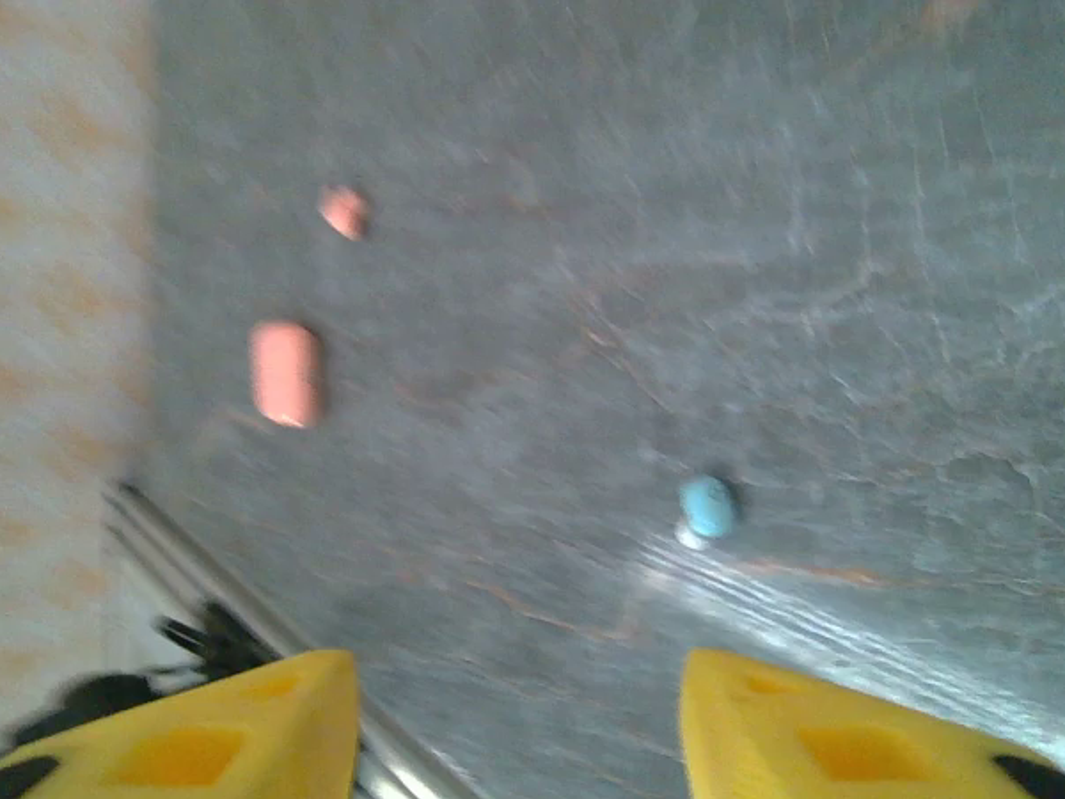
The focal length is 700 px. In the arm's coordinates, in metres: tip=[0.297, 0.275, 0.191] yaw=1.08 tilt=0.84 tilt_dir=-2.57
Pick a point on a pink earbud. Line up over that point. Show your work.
Pink earbud: at (343, 212)
Spot straight below the gripper: (892, 503)
Gap right in the image: about -0.259 m
Gap up in the image: about 0.122 m
Image right, in the arm's axes = (cos(yaw), sin(yaw)) = (cos(1.08), sin(1.08)) = (0.471, 0.882)
Image up, in the arm's axes = (-sin(yaw), cos(yaw)) = (-0.882, 0.471)
Move = gap right * image right + gap up * image up = -0.259 * (0.471, 0.882) + 0.122 * (-0.882, 0.471) = (-0.230, -0.171) m
New position = tip + move = (0.297, 0.275) + (-0.230, -0.171) = (0.067, 0.104) m
Length of the move = sqrt((-0.230)^2 + (-0.171)^2) = 0.287 m
Already lined up (within 0.02 m)? 0.287 >= 0.02, so no
